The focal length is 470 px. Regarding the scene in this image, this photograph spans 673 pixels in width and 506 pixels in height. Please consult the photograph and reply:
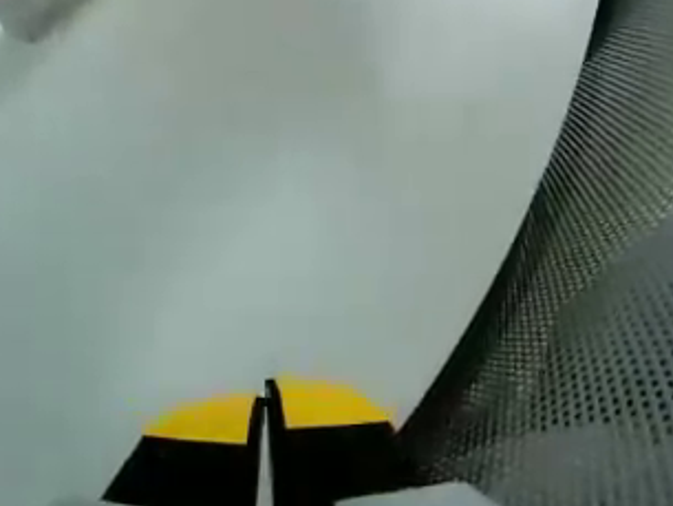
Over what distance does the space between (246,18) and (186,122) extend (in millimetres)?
70

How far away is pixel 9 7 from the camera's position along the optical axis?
0.692 feet

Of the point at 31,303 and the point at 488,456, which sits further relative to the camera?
the point at 31,303

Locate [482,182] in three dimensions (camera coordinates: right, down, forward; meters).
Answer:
(0.055, -0.025, 0.168)

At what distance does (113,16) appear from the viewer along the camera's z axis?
23.4cm

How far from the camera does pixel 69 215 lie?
18.3cm

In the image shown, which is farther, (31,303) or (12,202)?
(12,202)

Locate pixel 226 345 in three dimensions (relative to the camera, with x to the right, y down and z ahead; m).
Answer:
(-0.037, 0.033, 0.157)

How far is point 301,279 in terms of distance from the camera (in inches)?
6.42

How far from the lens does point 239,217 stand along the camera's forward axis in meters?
0.174

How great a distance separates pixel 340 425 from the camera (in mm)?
90

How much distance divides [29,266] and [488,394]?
19.2 cm

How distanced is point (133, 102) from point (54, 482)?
0.178 meters

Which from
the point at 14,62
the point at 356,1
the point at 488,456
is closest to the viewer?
the point at 488,456

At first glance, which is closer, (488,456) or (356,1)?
(488,456)

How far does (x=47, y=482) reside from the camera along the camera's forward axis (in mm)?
140

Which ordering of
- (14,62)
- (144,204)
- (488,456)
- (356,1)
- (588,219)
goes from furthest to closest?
(14,62) → (356,1) → (144,204) → (588,219) → (488,456)

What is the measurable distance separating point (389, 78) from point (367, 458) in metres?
0.158

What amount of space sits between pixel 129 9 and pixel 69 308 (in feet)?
0.607

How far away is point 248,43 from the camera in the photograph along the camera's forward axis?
208 mm

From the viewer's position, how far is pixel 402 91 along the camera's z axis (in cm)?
18.7

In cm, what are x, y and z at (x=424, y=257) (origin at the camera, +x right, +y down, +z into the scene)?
(3.1, 0.2, 16.1)

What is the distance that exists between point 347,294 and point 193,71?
0.133 metres
